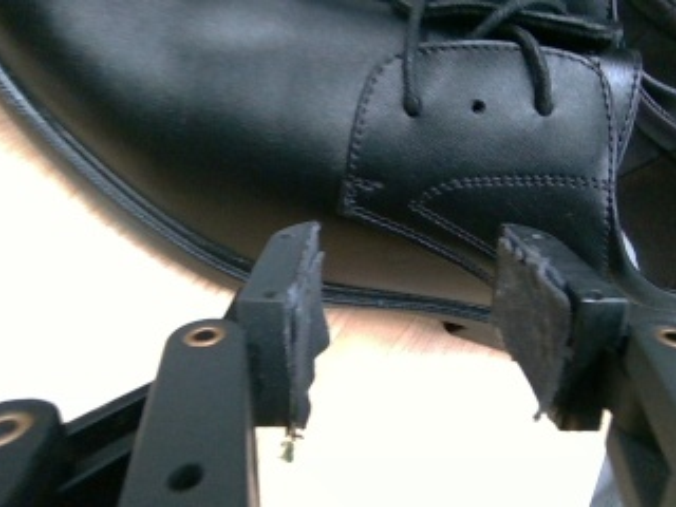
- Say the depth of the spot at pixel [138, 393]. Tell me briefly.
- 73 mm from the camera.
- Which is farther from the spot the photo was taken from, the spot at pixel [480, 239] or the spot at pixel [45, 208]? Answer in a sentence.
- The spot at pixel [45, 208] is the farther one.
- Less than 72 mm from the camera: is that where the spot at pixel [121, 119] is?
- No
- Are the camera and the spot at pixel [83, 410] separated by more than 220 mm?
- No
